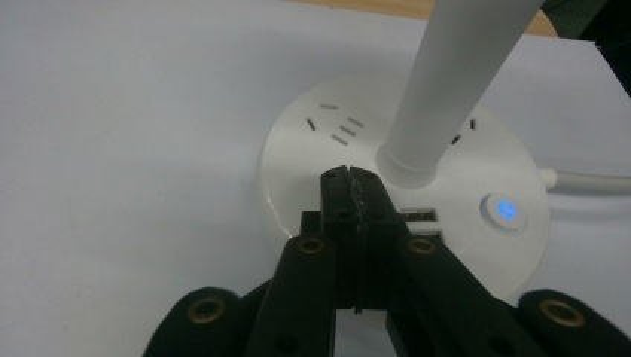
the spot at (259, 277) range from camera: 5.2 in
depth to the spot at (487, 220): 4.8 in
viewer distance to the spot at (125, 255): 5.2 in
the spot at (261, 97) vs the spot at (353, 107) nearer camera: the spot at (353, 107)
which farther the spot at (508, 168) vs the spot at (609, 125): the spot at (609, 125)
